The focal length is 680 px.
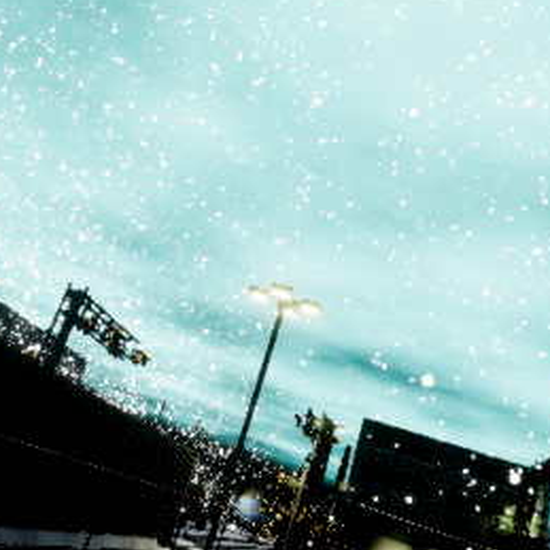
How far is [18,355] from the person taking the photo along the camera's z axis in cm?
971

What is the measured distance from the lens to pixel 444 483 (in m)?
67.5

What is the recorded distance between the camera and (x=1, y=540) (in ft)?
33.4

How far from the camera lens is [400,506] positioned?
67.4 metres
